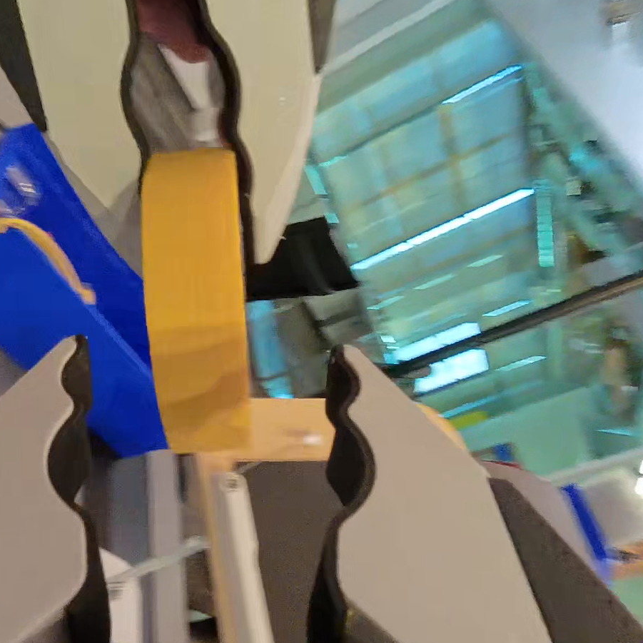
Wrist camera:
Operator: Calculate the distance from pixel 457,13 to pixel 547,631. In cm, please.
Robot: 574.2 cm
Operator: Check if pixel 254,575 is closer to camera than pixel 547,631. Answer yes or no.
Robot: No
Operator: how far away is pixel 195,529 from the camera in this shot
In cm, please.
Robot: 132.2 cm
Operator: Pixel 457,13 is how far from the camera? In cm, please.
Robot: 522.1 cm
